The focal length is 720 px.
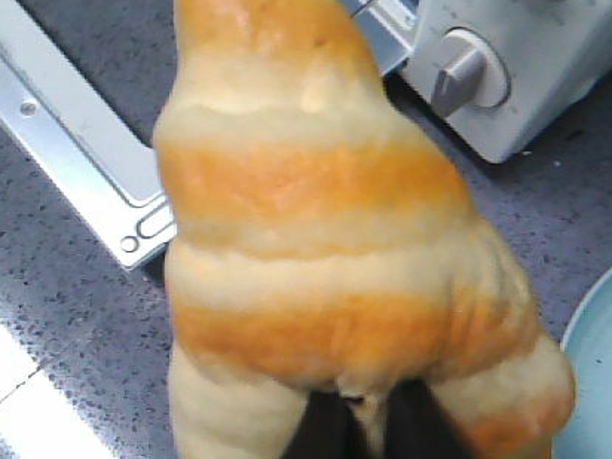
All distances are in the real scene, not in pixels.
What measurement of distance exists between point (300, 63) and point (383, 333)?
0.045 metres

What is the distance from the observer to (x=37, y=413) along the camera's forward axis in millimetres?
319

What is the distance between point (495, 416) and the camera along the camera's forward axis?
0.121 meters

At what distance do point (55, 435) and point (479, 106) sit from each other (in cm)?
22.7

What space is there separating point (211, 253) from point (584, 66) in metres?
0.196

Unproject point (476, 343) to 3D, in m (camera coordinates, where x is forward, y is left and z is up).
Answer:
(0.120, -0.028, -0.019)

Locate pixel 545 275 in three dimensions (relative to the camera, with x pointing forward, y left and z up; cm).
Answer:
(35.4, -12.0, -2.3)

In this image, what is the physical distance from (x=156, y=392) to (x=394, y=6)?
20.5cm

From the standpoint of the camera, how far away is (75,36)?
1.229 feet

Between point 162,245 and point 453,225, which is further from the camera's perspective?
point 162,245

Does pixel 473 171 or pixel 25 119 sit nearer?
pixel 25 119

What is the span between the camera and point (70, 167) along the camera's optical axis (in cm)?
32.2

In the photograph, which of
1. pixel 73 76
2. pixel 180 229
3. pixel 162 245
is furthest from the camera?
pixel 73 76

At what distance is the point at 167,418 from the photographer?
32.1cm

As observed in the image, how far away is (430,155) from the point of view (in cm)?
12.3

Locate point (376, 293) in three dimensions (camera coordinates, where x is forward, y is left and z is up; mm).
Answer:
(108, -11, -10)

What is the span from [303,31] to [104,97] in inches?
10.47

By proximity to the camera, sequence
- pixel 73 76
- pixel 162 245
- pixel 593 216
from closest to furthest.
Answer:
1. pixel 162 245
2. pixel 73 76
3. pixel 593 216

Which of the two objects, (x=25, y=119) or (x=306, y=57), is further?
(x=25, y=119)

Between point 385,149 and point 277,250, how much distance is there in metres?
0.024

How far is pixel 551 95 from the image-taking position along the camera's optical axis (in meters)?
0.268

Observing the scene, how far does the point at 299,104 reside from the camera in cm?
11.7

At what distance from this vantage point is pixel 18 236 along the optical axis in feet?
1.124
